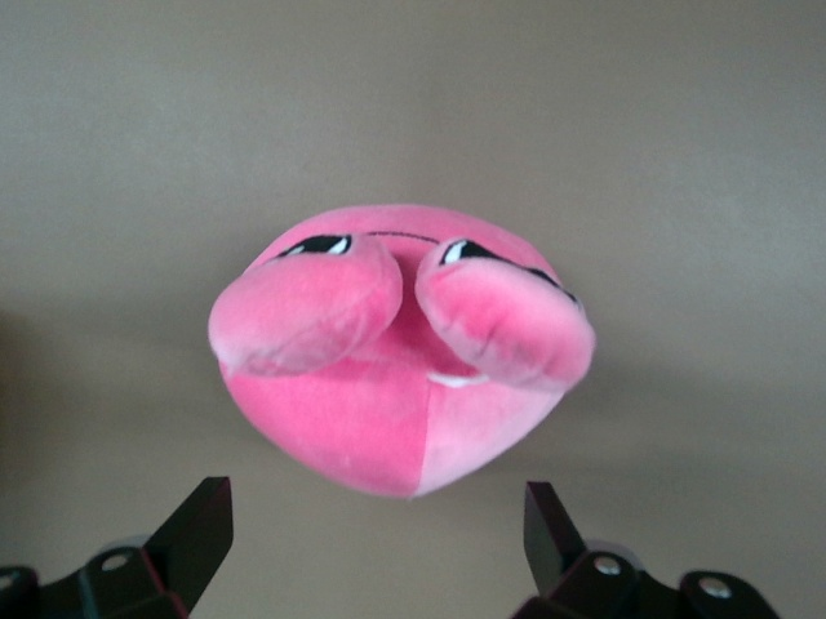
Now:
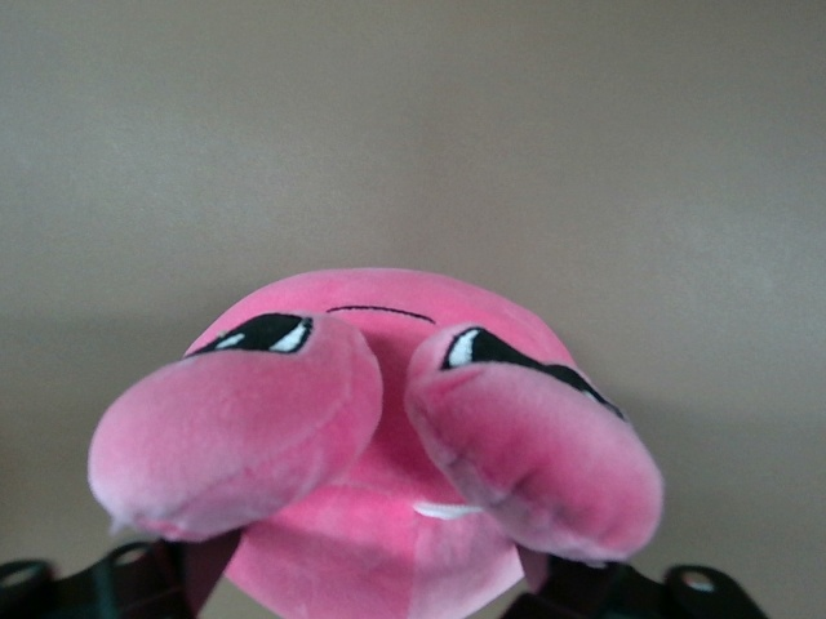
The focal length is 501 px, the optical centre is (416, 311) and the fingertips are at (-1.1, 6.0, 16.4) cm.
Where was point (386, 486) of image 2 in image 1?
[406, 359]
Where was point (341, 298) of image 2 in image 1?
[367, 226]
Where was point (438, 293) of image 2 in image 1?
[443, 222]
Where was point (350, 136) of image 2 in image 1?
[364, 91]
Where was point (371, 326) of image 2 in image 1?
[391, 247]
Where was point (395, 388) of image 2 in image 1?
[410, 286]
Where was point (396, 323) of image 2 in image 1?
[411, 244]
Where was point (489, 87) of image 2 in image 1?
[486, 44]
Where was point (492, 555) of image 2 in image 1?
[487, 415]
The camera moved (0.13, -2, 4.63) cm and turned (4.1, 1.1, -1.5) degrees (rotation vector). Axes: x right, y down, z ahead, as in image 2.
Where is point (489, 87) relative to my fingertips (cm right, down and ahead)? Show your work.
In image 1: (486, 44)
Lens distortion: small
Corrected for the turn = (486, 44) rotated by (-4.1, -1.1, 1.5) degrees = (480, 91)
Parallax in x = 480 - 489 = -9 px, too small to triangulate
Estimated depth ≈ 27.4 cm
Right of the camera ≈ 4.1 cm
Down from the camera ≈ -12.4 cm
Offset = (right, down, depth) - fingertips = (4.1, -12.4, 27.4) - (-1.1, 6.0, 16.4) = (5.2, -18.4, 11.0) cm
Would closing now pinch that exact spot? no
